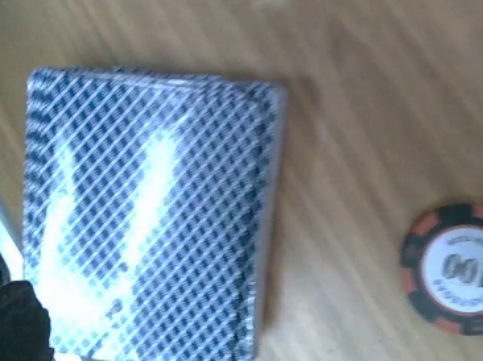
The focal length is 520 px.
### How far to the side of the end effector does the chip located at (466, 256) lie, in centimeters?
5.3cm right

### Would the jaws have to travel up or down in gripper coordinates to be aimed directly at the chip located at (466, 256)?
down

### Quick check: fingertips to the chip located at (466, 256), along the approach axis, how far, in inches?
2.0in

